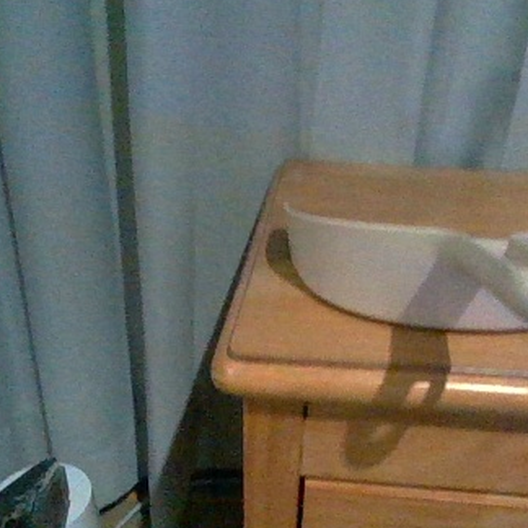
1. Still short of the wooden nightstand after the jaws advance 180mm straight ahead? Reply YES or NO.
YES.
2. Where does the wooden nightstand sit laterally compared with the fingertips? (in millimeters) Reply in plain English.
That's 82mm right.
